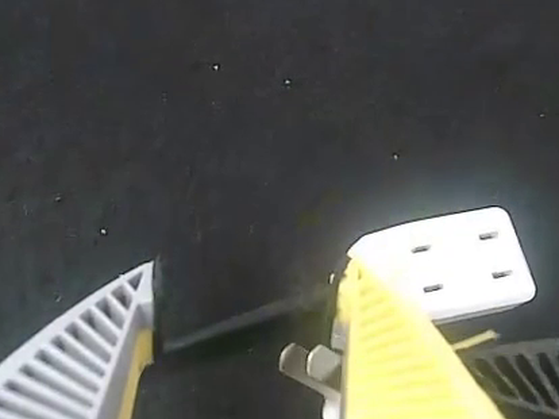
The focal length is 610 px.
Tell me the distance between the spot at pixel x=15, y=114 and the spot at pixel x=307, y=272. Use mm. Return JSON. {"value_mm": 114}
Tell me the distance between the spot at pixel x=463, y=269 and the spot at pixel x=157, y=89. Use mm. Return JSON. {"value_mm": 120}
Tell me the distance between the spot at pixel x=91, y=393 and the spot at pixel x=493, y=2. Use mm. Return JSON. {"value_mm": 245}
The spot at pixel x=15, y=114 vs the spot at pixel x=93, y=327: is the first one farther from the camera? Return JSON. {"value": true}
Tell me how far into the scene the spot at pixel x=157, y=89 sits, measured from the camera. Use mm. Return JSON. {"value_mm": 220}
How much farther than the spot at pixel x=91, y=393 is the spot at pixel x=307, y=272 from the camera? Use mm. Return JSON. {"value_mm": 112}
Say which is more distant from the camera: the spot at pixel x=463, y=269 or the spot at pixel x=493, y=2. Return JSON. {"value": "spot at pixel x=493, y=2"}
